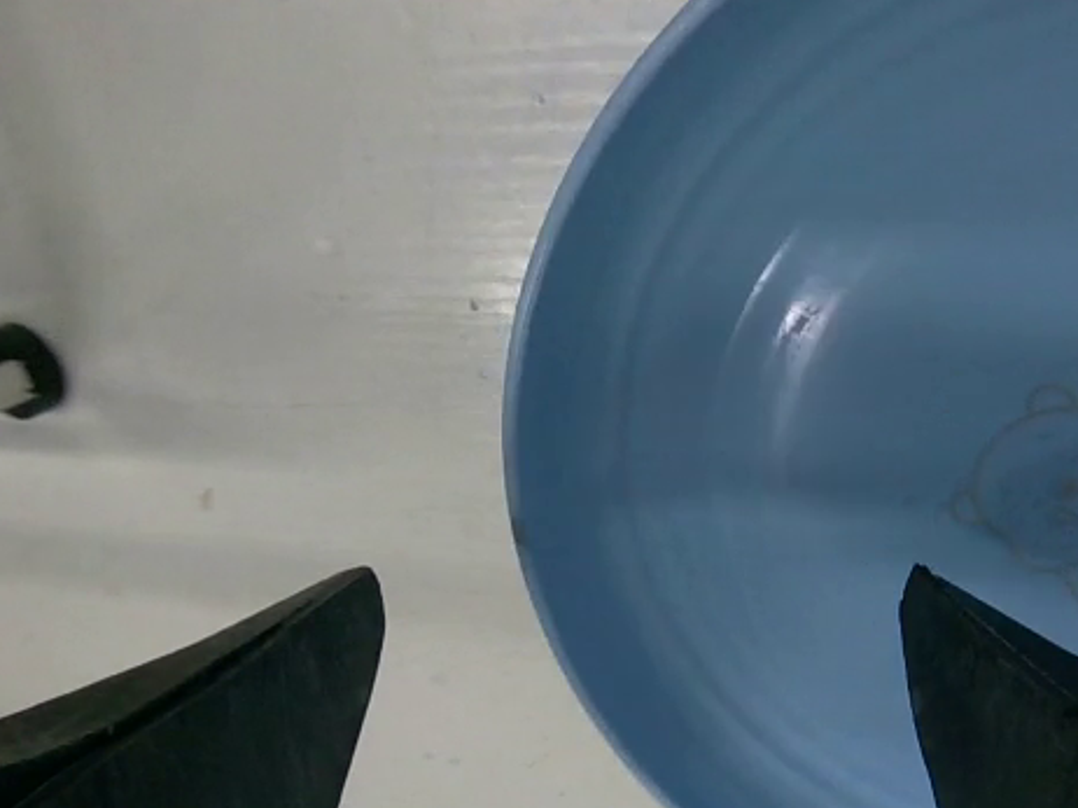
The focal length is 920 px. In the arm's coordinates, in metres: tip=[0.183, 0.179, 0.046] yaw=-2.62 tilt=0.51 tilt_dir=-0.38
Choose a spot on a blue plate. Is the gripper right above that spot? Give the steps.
Blue plate: pixel (969, 253)
Spot straight below the gripper: (701, 503)
Gap right in the image ≈ 0.042 m
Gap up in the image ≈ 0.051 m
Image right, in the arm's axes = (cos(yaw), sin(yaw)) = (cos(-2.62), sin(-2.62)) = (-0.867, -0.498)
Image up, in the arm's axes = (-sin(yaw), cos(yaw)) = (0.498, -0.867)
Move = gap right × image right + gap up × image up = 0.042 × (-0.867, -0.498) + 0.051 × (0.498, -0.867) = (-0.011, -0.065) m
New position = tip + move = (0.183, 0.179) + (-0.011, -0.065) = (0.172, 0.114) m
Length of the move = √((-0.011)² + (-0.065)²) = 0.066 m
Lined up (within 0.02 m)? 0.066 ≥ 0.02, so no
